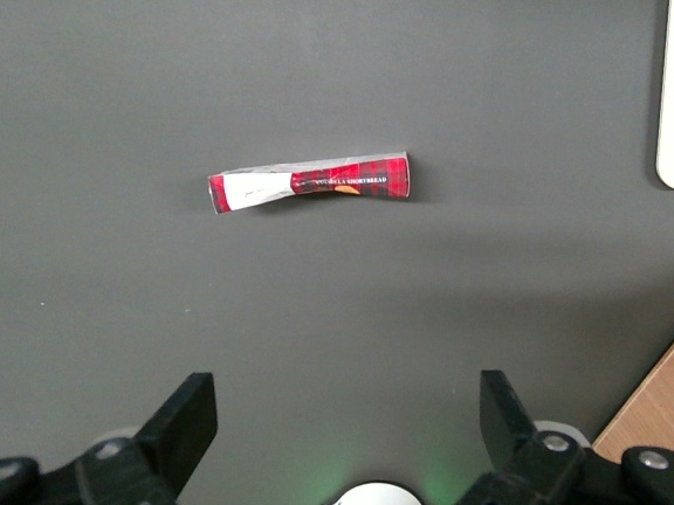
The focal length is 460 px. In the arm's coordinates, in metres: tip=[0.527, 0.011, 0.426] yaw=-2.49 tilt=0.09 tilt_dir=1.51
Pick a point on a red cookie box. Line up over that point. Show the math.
Red cookie box: at (310, 182)
Spot straight below the gripper: (386, 193)
Gap right in the picture ≈ -0.072 m
Gap up in the picture ≈ 0.030 m
Picture right, in the arm's axes = (cos(yaw), sin(yaw)) = (cos(-2.49), sin(-2.49)) = (-0.795, -0.606)
Picture up, in the arm's axes = (-sin(yaw), cos(yaw)) = (0.606, -0.795)
Move = gap right × picture right + gap up × picture up = -0.072 × (-0.795, -0.606) + 0.030 × (0.606, -0.795) = (0.075, 0.020) m
Target = tip + move = (0.527, 0.011) + (0.075, 0.020) = (0.602, 0.031) m
Distance to move = √(0.075² + 0.020²) = 0.078 m
Lined up already (within 0.02 m)? 0.078 ≥ 0.02, so no
